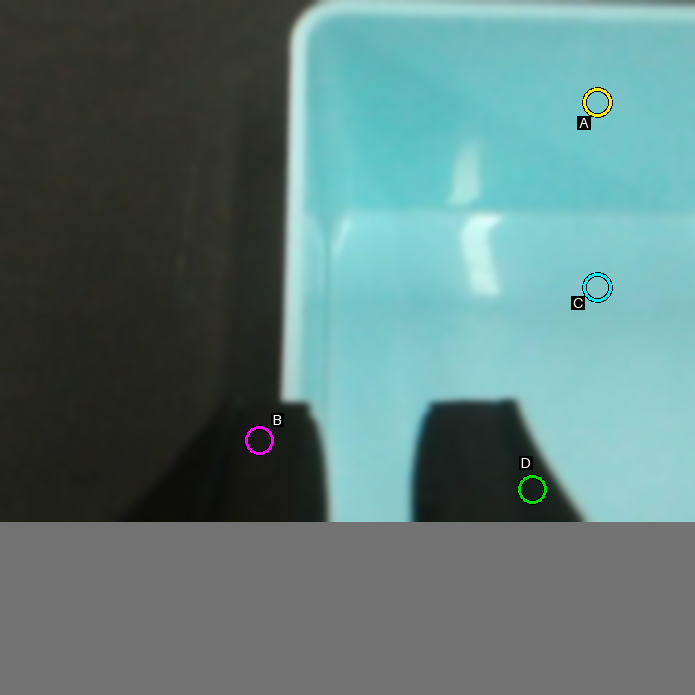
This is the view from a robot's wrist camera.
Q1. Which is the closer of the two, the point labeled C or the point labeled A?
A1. point labeled A

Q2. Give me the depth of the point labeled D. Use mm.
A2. 88

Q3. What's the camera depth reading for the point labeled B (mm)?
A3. 99

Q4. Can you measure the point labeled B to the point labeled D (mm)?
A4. 31

